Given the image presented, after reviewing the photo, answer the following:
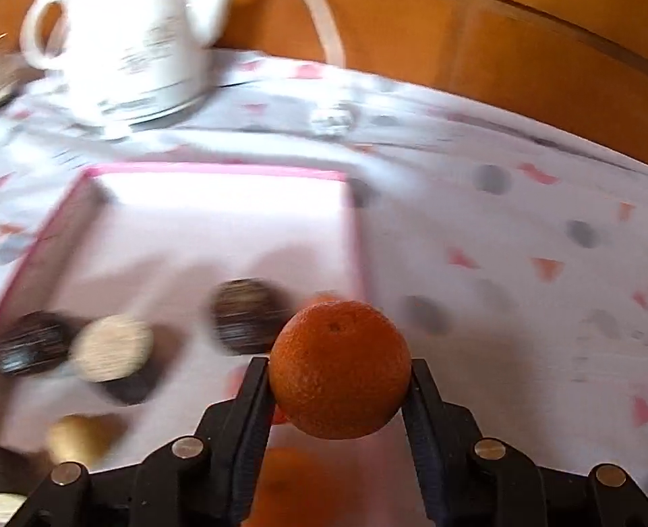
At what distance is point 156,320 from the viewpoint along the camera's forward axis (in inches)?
8.25

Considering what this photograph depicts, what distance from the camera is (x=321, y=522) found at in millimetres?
127

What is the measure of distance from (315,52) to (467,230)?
0.304 m

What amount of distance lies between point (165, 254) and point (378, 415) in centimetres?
19.0

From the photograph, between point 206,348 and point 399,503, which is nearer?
point 399,503

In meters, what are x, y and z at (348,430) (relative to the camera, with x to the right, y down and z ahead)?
(0.006, 0.042, 0.099)

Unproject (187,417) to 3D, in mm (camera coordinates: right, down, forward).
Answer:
(-62, 70, 173)

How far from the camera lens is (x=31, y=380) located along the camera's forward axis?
16.9 centimetres

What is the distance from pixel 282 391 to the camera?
0.101m

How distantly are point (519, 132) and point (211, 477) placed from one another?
1.675 feet

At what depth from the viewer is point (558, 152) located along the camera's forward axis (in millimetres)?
440

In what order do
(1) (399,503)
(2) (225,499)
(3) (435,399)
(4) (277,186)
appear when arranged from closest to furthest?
(2) (225,499) → (3) (435,399) → (1) (399,503) → (4) (277,186)

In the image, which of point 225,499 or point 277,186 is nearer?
point 225,499

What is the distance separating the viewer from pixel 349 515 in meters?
0.149

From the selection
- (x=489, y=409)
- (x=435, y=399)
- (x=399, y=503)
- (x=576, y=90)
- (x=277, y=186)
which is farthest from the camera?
(x=576, y=90)

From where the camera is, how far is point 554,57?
1.323 feet

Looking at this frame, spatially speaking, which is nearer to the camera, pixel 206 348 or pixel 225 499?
pixel 225 499

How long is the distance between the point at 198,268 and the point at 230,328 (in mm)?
68

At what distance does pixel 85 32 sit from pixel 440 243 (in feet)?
1.193

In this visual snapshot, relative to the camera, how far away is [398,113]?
0.446 meters

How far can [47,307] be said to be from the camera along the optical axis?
20.3cm

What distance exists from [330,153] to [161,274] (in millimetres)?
172

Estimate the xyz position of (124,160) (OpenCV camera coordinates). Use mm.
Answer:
(-169, -86, 315)
